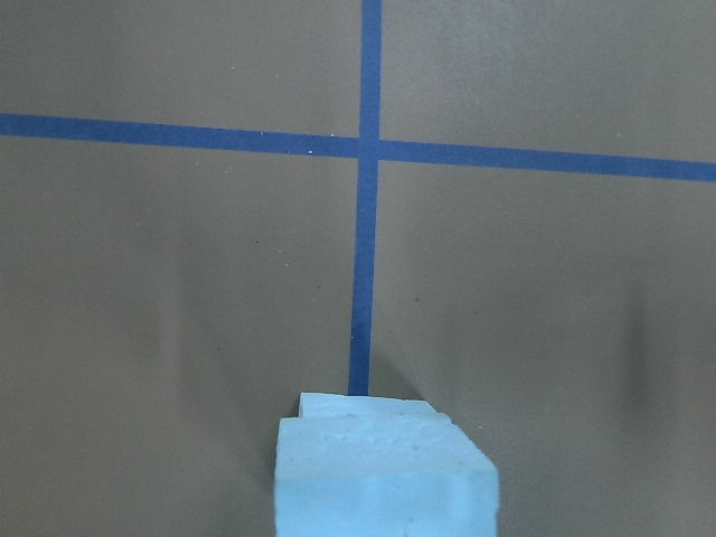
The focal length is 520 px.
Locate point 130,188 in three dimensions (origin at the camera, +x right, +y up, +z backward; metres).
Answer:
(-0.106, 0.038, -0.242)

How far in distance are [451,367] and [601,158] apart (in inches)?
5.29

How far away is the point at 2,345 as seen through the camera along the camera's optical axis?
0.767 ft

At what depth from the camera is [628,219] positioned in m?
0.273

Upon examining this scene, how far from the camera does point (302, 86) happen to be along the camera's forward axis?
0.827 ft

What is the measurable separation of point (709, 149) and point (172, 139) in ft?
0.917

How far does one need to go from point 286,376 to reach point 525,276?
130 millimetres

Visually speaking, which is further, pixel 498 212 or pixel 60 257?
pixel 498 212

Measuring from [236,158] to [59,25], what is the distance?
0.327 feet

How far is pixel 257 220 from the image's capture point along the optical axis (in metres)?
0.249

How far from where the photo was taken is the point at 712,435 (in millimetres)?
279

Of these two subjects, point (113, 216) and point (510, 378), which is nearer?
point (113, 216)

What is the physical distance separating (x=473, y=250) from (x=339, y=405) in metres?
0.102

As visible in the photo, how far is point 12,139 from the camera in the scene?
0.235 m

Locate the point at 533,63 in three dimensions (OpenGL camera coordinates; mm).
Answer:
(90, 107, -267)

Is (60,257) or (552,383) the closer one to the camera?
(60,257)

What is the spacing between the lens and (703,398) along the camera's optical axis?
0.913 ft

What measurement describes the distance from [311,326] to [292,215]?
5.5 centimetres

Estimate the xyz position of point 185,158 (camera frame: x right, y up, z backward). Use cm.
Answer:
(-8.2, 5.3, -24.5)

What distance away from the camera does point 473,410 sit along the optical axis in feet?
0.861

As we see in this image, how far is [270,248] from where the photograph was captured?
0.250m
